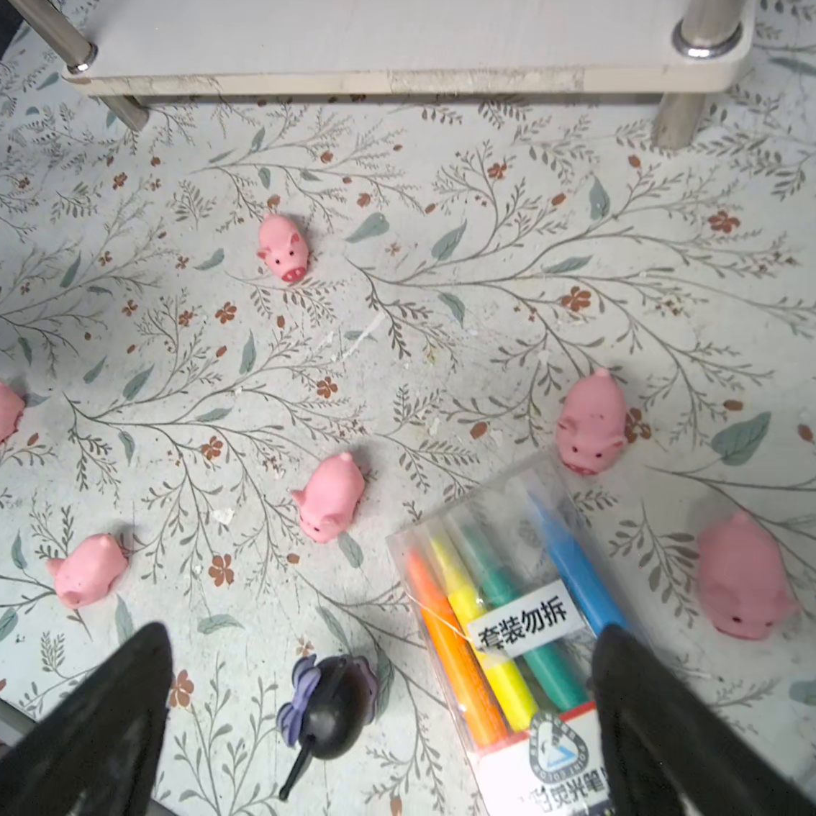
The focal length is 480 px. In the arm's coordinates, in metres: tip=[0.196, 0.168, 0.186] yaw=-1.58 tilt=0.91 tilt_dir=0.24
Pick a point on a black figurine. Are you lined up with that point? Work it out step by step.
Black figurine: pixel (332, 706)
Spot straight below the gripper: (473, 615)
Error right in the picture ≈ -0.059 m
Error up in the picture ≈ -0.033 m
Picture right, in the arm's axes = (cos(yaw), sin(yaw)) = (cos(-1.58), sin(-1.58)) = (-0.009, -1.000)
Picture up, in the arm's axes = (-sin(yaw), cos(yaw)) = (1.000, -0.009)
Move = error right * picture right + error up * picture up = -0.059 * (-0.009, -1.000) + (-0.033) * (1.000, -0.009) = (-0.032, 0.059) m
Target = tip + move = (0.196, 0.168) + (-0.032, 0.059) = (0.164, 0.227) m
Length of the move = sqrt((-0.032)^2 + 0.059^2) = 0.067 m
Lined up (within 0.02 m)? 0.067 >= 0.02, so no
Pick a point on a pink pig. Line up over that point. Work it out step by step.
Pink pig: pixel (740, 574)
Spot straight below the gripper: (473, 615)
Error right in the picture ≈ 0.114 m
Error up in the picture ≈ 0.016 m
Picture right, in the arm's axes = (cos(yaw), sin(yaw)) = (cos(-1.58), sin(-1.58)) = (-0.009, -1.000)
Picture up, in the arm's axes = (-sin(yaw), cos(yaw)) = (1.000, -0.009)
Move = error right * picture right + error up * picture up = 0.114 * (-0.009, -1.000) + 0.016 * (1.000, -0.009) = (0.015, -0.114) m
Target = tip + move = (0.196, 0.168) + (0.015, -0.114) = (0.211, 0.054) m
Length of the move = sqrt(0.015^2 + (-0.114)^2) = 0.115 m
Lined up already (within 0.02 m)? 0.115 >= 0.02, so no
